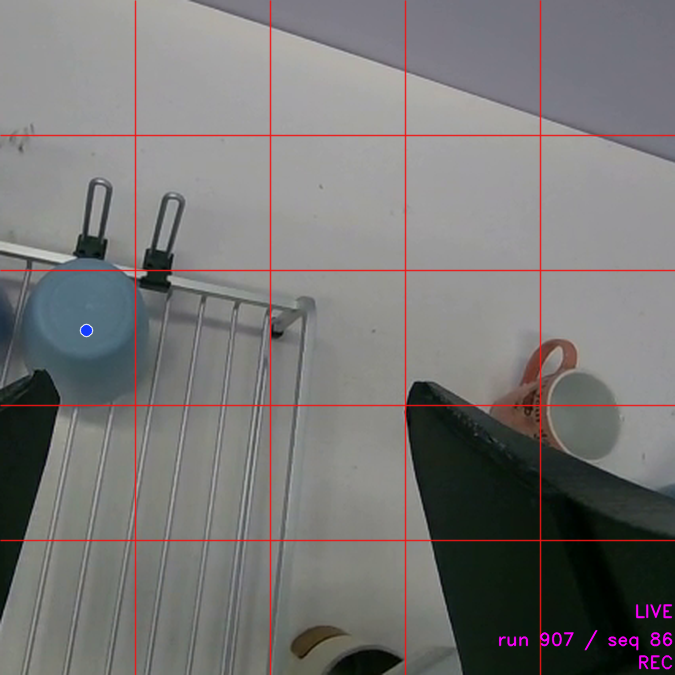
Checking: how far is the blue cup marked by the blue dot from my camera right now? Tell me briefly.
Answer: The depth is 11.9 inches.
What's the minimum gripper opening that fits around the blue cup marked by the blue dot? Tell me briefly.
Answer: Approximately 2.4 inches.
